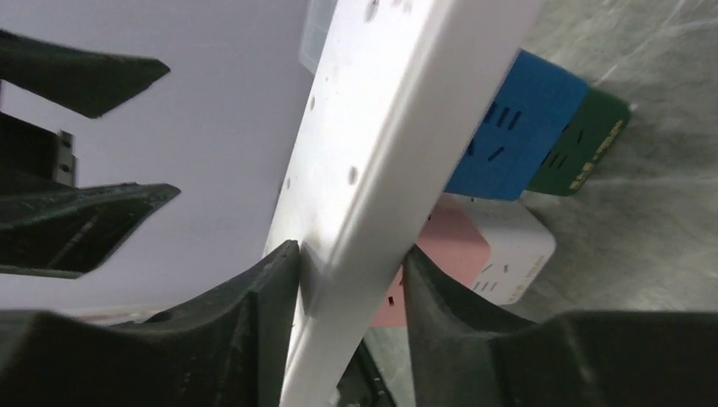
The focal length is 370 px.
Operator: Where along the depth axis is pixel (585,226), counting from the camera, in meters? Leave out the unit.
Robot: 0.207
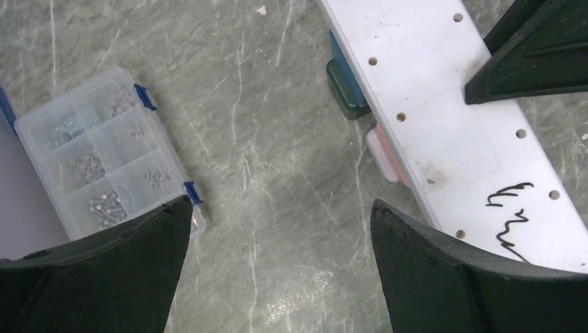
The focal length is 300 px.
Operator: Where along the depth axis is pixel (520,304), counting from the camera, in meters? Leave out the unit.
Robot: 0.051
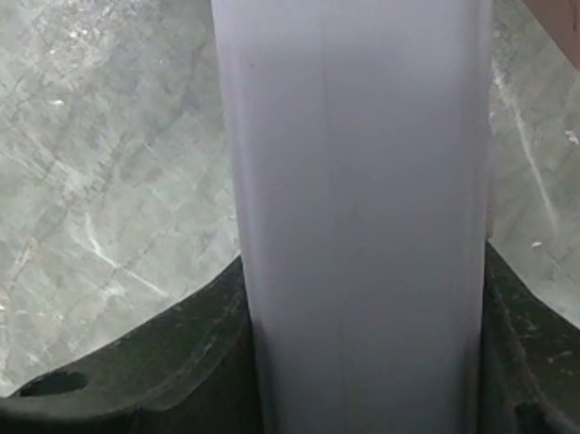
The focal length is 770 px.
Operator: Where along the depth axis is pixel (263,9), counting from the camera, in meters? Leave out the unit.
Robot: 0.078
